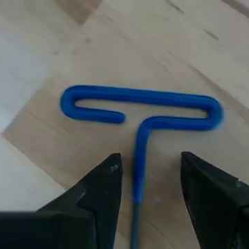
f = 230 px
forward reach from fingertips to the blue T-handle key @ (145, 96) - 1.3 centimeters.
